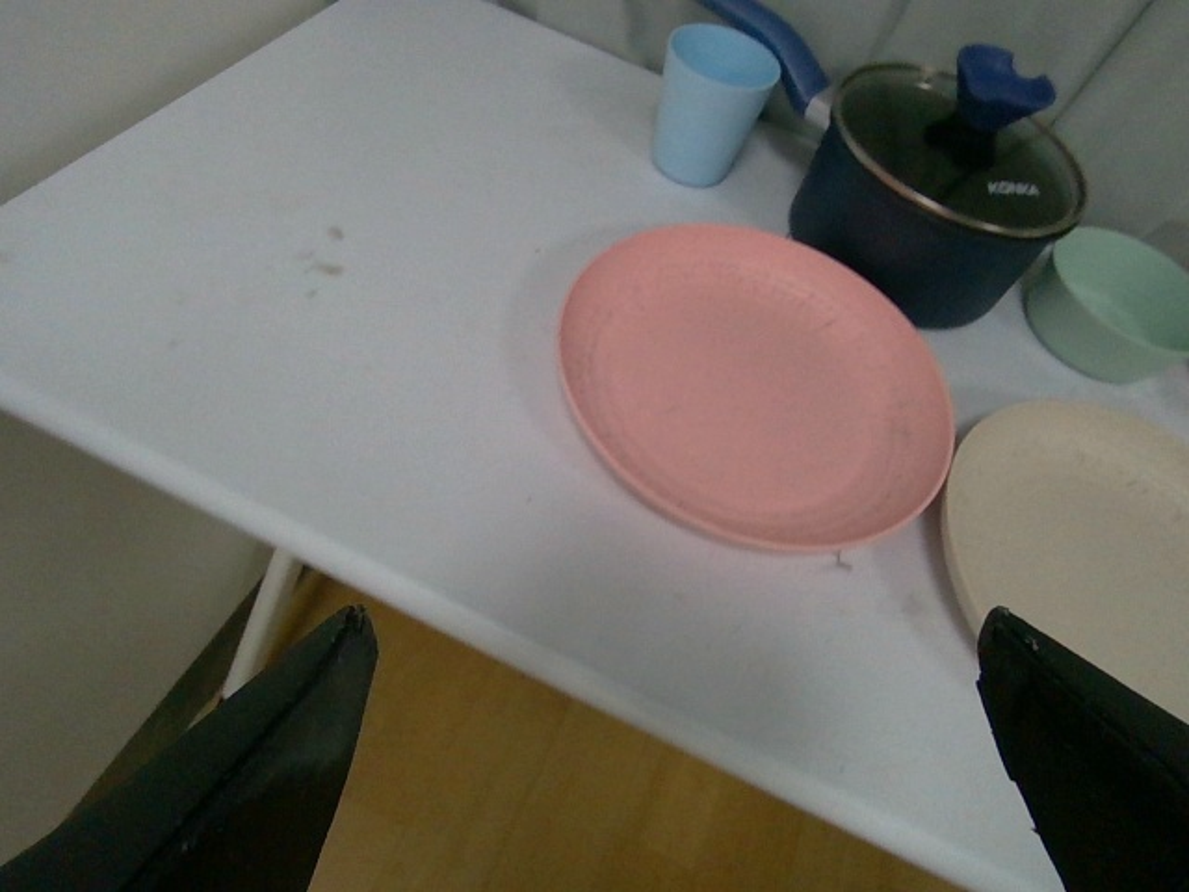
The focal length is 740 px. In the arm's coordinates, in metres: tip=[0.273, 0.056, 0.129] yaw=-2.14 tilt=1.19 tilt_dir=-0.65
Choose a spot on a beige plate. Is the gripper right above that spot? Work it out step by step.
Beige plate: pixel (1067, 493)
Where the gripper would land: (484, 873)
Gap right in the image ≈ 0.318 m
Gap up in the image ≈ 0.203 m
Image right, in the arm's axes = (cos(yaw), sin(yaw)) = (cos(-2.14), sin(-2.14)) = (-0.539, -0.842)
Image up, in the arm's axes = (-sin(yaw), cos(yaw)) = (0.842, -0.539)
Move = gap right * image right + gap up * image up = 0.318 * (-0.539, -0.842) + 0.203 * (0.842, -0.539) = (0.000, -0.377) m
New position = tip + move = (0.273, 0.056) + (0.000, -0.377) = (0.273, -0.321) m
Distance to move = sqrt(0.000^2 + (-0.377)^2) = 0.377 m
Lined up (within 0.02 m)? 0.377 >= 0.02, so no
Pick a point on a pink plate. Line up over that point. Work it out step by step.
Pink plate: pixel (749, 385)
Where the gripper would land: (484, 873)
Gap right in the image ≈ 0.128 m
Gap up in the image ≈ 0.253 m
Image right, in the arm's axes = (cos(yaw), sin(yaw)) = (cos(-2.14), sin(-2.14)) = (-0.539, -0.842)
Image up, in the arm's axes = (-sin(yaw), cos(yaw)) = (0.842, -0.539)
Move = gap right * image right + gap up * image up = 0.128 * (-0.539, -0.842) + 0.253 * (0.842, -0.539) = (0.144, -0.244) m
New position = tip + move = (0.273, 0.056) + (0.144, -0.244) = (0.417, -0.188) m
Distance to move = sqrt(0.144^2 + (-0.244)^2) = 0.283 m
Already lined up (within 0.02 m)? 0.283 >= 0.02, so no
